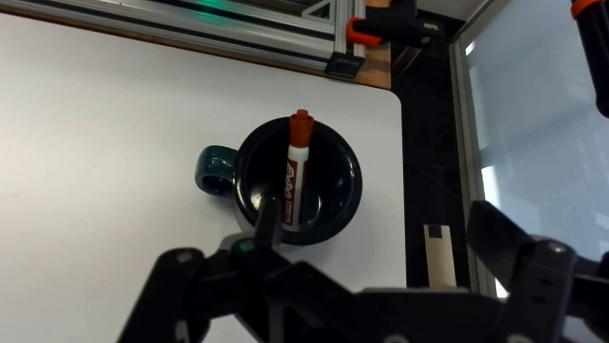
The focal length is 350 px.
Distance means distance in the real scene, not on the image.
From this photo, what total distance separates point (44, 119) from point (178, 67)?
0.433 feet

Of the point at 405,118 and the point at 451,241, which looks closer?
the point at 451,241

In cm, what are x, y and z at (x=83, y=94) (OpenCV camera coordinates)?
(-21.7, -7.6, 34.0)

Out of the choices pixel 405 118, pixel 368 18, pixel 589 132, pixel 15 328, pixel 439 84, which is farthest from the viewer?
pixel 439 84

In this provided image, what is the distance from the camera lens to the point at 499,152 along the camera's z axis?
1220 millimetres

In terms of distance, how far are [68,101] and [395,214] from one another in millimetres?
346

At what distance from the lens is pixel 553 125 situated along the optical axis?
103.9 centimetres

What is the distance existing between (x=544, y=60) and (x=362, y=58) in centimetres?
100.7

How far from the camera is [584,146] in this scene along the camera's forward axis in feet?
3.10

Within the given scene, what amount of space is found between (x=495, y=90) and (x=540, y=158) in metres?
0.33

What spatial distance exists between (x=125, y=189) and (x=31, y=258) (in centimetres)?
8.8

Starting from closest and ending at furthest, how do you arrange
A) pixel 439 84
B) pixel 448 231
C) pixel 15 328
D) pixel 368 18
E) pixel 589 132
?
1. pixel 15 328
2. pixel 368 18
3. pixel 589 132
4. pixel 448 231
5. pixel 439 84

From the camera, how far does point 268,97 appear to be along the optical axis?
0.39 metres

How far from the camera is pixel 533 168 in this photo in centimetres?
108.5

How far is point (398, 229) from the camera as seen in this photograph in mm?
374

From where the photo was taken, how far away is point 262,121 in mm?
376

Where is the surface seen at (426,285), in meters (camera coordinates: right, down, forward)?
(0.405, 0.378, 1.179)

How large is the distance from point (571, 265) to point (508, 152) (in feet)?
4.07

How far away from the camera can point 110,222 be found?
311 mm

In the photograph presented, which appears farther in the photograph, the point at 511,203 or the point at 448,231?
the point at 448,231

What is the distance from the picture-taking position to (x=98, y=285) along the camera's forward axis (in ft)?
0.96

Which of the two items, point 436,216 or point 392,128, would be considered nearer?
point 392,128

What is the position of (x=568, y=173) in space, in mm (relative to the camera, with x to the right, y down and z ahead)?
(731, 0, 977)
